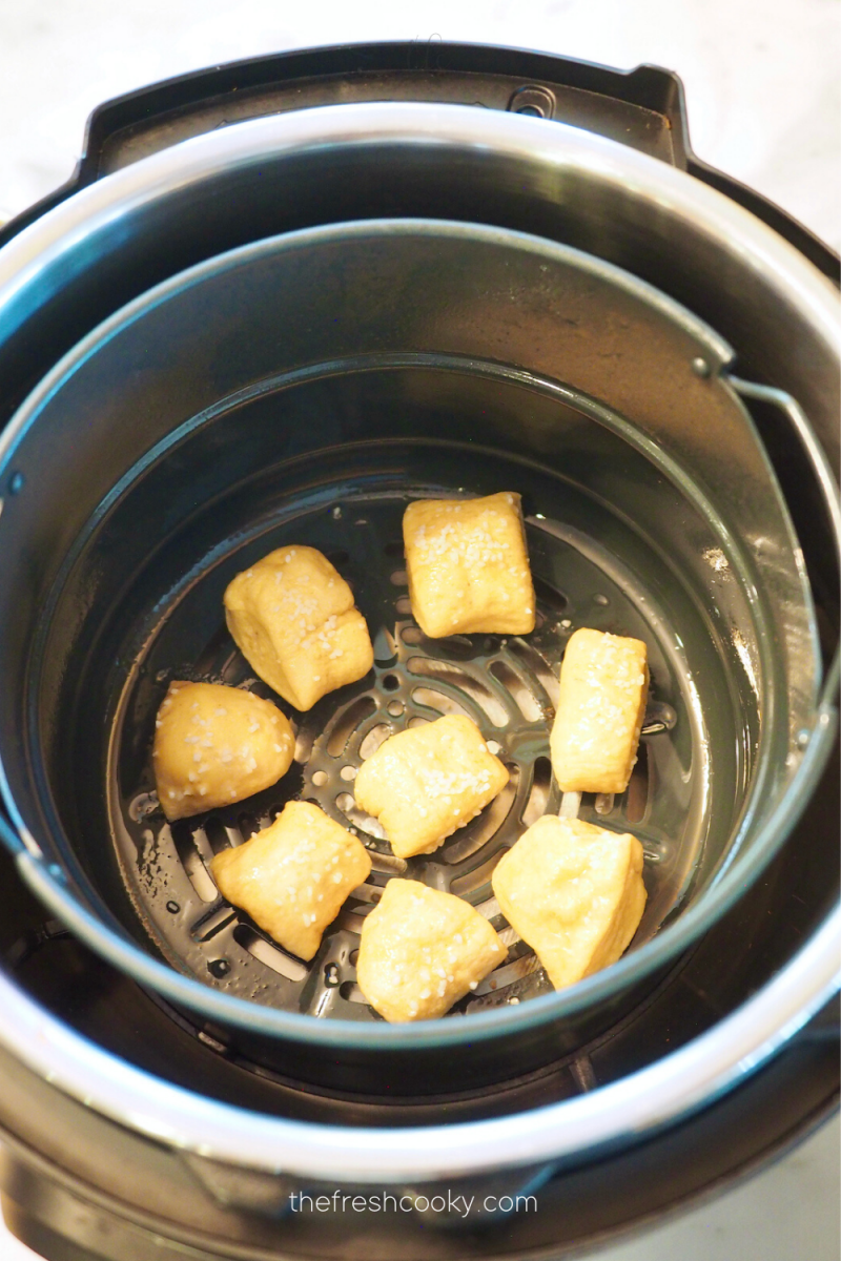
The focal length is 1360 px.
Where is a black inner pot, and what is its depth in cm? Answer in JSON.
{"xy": [353, 517], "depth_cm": 42.6}
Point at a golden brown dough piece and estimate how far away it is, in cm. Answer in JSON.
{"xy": [573, 894], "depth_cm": 35.6}
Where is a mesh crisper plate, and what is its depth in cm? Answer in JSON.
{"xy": [387, 710], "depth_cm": 40.6}
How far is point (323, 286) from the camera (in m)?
0.371
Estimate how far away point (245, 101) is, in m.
0.353
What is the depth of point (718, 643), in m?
0.393
